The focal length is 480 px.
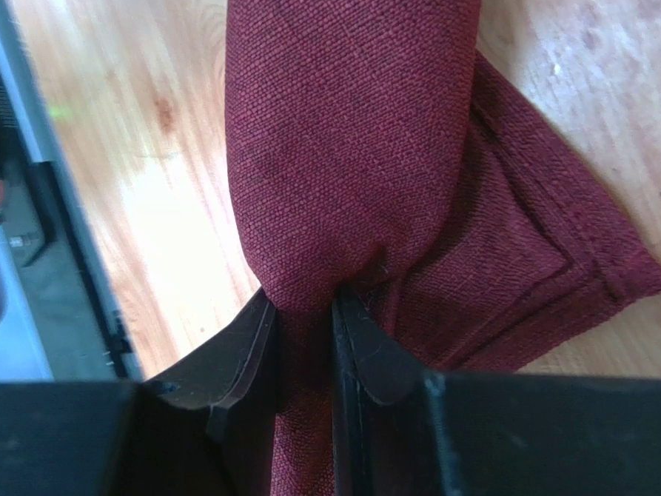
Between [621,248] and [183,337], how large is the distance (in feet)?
0.649

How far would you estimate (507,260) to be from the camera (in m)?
0.117

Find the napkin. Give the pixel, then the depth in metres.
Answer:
(348,120), 0.110 metres

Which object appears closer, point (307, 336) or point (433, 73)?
point (433, 73)

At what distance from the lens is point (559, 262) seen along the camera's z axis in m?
0.110

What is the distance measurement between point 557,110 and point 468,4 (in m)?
0.031

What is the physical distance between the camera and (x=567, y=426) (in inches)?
1.30

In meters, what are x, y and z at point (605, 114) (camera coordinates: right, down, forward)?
(0.059, -0.029, 0.104)

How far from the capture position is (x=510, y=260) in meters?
0.117

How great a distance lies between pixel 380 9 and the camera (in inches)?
3.92

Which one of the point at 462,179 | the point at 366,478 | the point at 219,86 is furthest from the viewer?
the point at 219,86

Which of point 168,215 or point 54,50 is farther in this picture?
point 54,50

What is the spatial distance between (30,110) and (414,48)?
0.305 meters

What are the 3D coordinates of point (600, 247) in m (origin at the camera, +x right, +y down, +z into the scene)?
(0.059, 0.000, 0.107)

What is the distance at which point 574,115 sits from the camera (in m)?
0.108

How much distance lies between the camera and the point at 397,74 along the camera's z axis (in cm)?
10.4

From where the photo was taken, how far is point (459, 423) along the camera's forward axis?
0.108 ft

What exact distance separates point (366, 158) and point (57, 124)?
0.254 metres
